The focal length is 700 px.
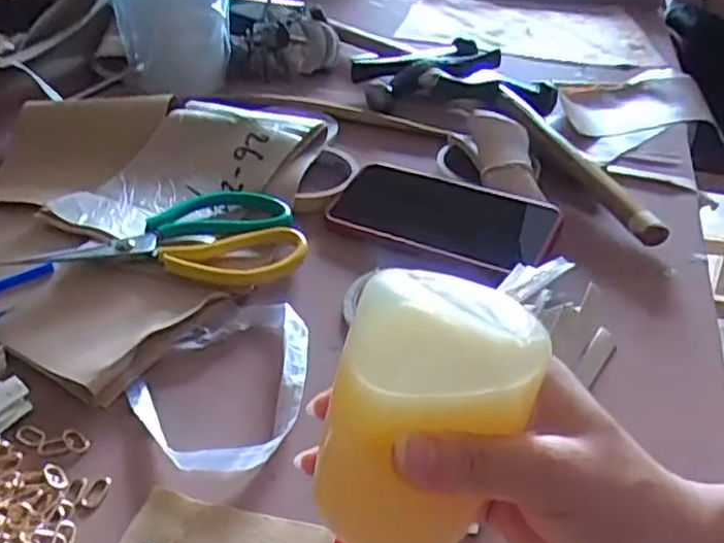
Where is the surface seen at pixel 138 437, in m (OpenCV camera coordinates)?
(-0.120, 0.089, 0.375)

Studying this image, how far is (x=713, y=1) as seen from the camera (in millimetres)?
953

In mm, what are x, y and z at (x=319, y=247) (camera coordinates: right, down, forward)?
(-31, -17, 508)

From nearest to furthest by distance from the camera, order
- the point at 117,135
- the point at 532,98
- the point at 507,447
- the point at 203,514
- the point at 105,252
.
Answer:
1. the point at 507,447
2. the point at 203,514
3. the point at 105,252
4. the point at 117,135
5. the point at 532,98

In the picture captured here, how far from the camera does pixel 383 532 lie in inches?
9.58

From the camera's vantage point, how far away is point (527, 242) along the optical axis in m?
0.534

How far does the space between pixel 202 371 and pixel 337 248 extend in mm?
145

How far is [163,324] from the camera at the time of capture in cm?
43.3

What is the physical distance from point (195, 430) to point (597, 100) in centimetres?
53.9

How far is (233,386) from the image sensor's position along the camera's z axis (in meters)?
0.407

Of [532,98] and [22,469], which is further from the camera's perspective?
[532,98]

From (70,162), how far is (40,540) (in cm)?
38.2

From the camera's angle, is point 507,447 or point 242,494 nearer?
point 507,447

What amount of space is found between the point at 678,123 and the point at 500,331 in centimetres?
55.0

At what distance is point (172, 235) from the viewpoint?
49.2 centimetres

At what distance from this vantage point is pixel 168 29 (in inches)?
26.07

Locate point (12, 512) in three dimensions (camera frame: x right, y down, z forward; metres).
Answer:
(-0.166, 0.115, 0.333)

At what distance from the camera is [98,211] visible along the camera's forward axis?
1.695 feet

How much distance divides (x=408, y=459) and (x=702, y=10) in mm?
995

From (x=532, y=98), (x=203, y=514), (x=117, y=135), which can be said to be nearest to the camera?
(x=203, y=514)

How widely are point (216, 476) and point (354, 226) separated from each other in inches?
9.00

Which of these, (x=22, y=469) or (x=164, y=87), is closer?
(x=22, y=469)

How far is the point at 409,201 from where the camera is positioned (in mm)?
547
